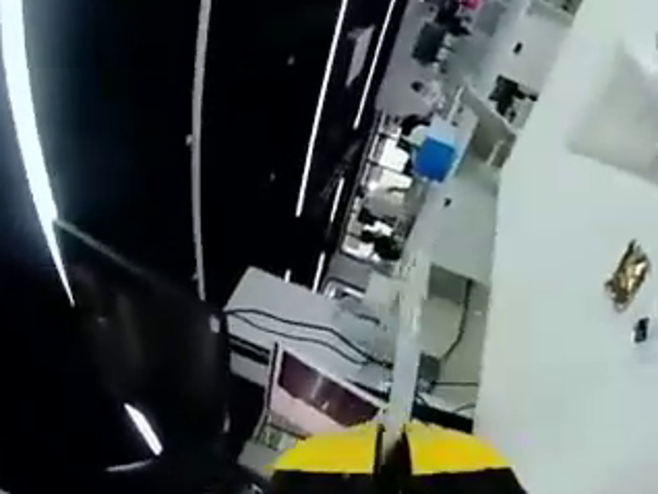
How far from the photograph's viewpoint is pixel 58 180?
7.200 ft

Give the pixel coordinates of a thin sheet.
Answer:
[404,346]

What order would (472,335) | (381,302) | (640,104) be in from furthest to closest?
(381,302), (472,335), (640,104)

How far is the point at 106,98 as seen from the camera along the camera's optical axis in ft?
7.42

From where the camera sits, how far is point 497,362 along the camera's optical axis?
27.29 inches

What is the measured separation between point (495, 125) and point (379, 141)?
11.792ft

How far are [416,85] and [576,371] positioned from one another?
5.67 m

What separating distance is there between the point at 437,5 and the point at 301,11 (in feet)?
5.78

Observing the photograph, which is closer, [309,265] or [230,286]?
[230,286]

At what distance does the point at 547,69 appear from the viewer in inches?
80.25

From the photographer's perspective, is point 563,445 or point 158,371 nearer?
point 563,445

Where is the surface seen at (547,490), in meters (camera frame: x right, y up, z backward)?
(0.220, -0.265, -0.367)

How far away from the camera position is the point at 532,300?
0.64m

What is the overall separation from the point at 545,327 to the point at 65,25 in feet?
7.80

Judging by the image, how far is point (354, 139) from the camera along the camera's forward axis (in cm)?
583.7

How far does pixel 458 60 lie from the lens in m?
4.47

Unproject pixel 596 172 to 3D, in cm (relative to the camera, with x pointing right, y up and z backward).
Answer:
(38.4, 10.8, -53.8)

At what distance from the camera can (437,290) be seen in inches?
157.58
